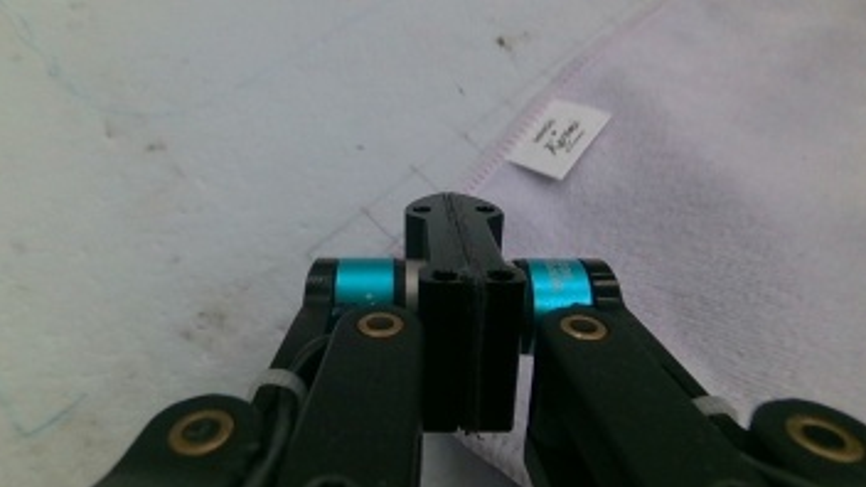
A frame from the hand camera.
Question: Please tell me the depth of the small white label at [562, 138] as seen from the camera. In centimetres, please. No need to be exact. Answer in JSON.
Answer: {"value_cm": 16}

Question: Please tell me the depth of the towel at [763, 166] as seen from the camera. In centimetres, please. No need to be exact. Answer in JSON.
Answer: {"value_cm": 16}

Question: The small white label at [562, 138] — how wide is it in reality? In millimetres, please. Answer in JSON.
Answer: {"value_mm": 17}

